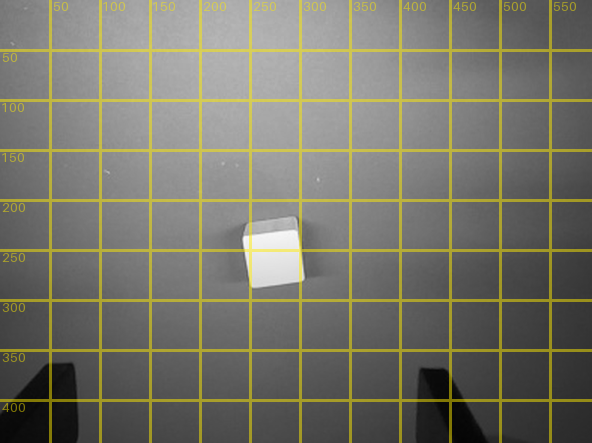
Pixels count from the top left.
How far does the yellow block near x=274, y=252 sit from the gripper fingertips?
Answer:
That's about 34.9 cm.
